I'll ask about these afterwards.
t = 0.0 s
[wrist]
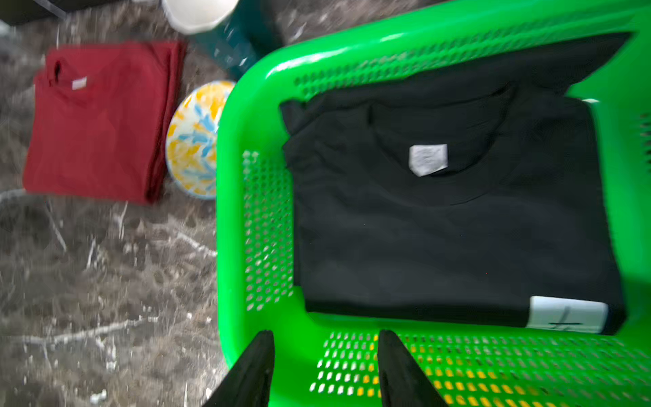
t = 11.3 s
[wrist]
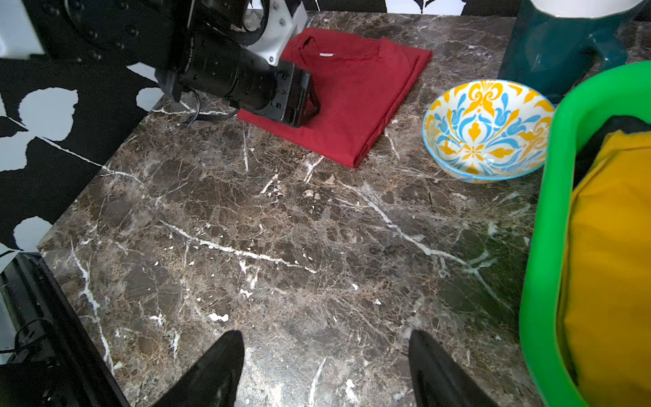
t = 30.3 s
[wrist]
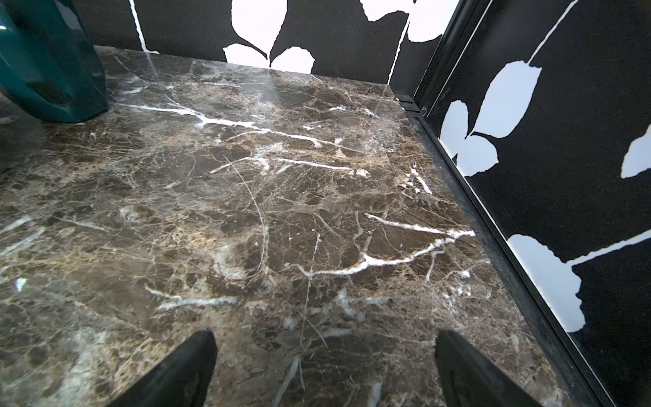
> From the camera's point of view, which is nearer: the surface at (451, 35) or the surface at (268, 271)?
I'd say the surface at (268, 271).
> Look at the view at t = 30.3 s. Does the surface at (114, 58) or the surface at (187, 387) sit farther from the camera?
I'd go with the surface at (114, 58).
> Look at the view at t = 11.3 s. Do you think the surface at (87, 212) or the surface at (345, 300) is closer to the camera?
Should be the surface at (345, 300).
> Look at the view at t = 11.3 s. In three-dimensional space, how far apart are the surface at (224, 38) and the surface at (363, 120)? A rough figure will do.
Looks like 195 mm.
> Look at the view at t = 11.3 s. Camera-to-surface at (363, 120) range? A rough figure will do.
Close to 331 mm.
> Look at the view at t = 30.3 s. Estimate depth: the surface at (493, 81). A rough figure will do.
Its depth is about 318 mm.
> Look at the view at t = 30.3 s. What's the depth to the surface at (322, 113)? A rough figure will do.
Approximately 313 mm.
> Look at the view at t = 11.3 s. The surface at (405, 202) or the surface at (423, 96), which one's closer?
The surface at (405, 202), it seems.
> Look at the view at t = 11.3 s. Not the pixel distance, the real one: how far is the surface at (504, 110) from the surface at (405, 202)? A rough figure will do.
I'd say 139 mm.
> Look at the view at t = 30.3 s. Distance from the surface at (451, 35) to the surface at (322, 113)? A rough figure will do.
239 mm or so.
